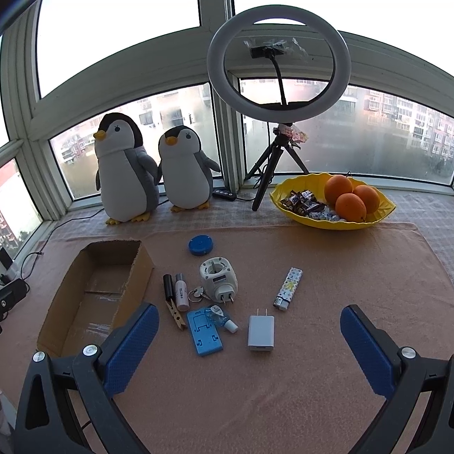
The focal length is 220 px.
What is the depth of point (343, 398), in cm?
20.7
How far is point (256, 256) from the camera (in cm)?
40.6
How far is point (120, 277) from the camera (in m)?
0.376
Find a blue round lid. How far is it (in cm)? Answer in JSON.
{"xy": [200, 244], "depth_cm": 42.1}
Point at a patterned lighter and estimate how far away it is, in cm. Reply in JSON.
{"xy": [288, 288], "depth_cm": 33.6}
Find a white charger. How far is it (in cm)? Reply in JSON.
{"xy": [261, 332], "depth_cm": 27.3}
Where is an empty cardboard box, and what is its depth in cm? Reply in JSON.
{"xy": [97, 290], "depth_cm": 35.1}
